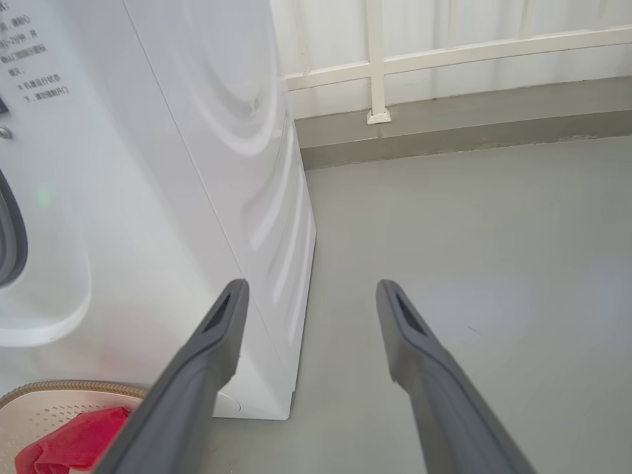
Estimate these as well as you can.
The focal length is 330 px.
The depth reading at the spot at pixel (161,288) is 26.9 centimeters.
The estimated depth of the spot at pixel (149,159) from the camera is 20.3 centimeters.
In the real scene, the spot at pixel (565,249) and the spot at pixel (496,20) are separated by 74.8 centimeters, point to point.
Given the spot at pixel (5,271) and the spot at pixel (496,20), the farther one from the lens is the spot at pixel (496,20).
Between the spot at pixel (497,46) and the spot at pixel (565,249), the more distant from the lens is the spot at pixel (497,46).
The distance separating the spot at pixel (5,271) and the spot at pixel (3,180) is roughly 12.6 centimeters.
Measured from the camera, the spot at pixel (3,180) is 23.9 centimeters away.
